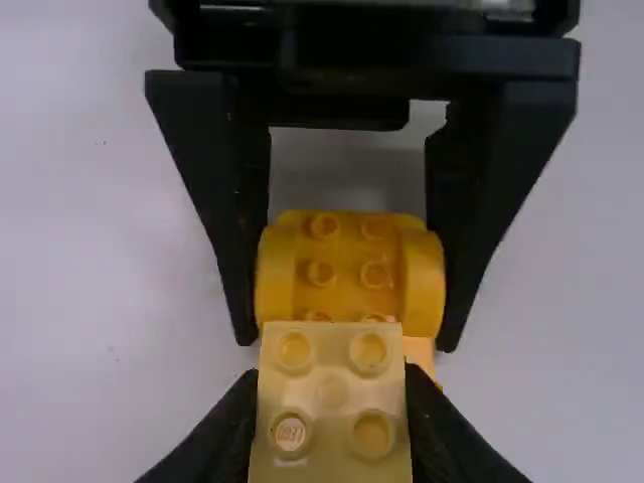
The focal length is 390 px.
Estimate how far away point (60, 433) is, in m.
0.126
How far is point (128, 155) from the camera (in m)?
0.170
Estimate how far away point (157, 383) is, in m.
0.132
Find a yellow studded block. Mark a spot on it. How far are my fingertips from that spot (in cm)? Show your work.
Where the fingertips would meet: pixel (332, 388), depth ≈ 9.5 cm
Yellow studded block: pixel (332, 410), depth ≈ 8.0 cm
Forward = object depth − fingertip depth = 8.0 − 9.5 = -1.5 cm
Right of the fingertips ≈ 0.0 cm
Down from the fingertips ≈ -0.1 cm
Total distance = √(forward² + right² + down²) = √((-1.5)² + 0.0² + (-0.1)²) = 1.5 cm
